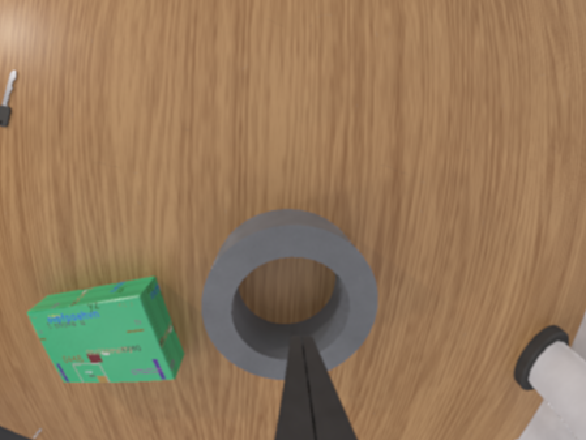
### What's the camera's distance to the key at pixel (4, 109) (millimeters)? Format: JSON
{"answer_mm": 179}

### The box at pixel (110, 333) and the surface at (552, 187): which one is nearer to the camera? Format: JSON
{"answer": "box at pixel (110, 333)"}

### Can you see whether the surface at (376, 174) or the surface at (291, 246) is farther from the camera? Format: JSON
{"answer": "surface at (376, 174)"}

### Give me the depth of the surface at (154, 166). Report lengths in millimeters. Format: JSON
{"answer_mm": 210}

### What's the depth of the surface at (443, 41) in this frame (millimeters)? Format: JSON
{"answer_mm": 204}

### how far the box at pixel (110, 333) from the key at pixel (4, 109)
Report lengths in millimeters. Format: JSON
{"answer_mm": 221}

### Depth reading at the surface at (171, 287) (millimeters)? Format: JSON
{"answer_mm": 232}

